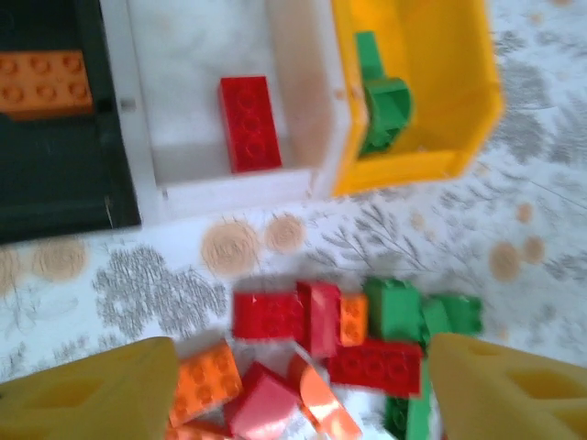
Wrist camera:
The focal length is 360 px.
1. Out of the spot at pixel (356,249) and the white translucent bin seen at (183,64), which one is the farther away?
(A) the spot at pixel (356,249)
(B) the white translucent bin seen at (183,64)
A
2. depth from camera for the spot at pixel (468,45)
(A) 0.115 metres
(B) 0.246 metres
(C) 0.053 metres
B
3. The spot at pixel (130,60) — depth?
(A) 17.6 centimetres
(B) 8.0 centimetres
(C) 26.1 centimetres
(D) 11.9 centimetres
A
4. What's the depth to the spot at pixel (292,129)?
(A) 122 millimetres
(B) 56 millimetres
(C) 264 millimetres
C
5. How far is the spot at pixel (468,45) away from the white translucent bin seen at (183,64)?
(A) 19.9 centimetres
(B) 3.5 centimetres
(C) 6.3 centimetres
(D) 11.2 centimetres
A
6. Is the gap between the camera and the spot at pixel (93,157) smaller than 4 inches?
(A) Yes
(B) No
B
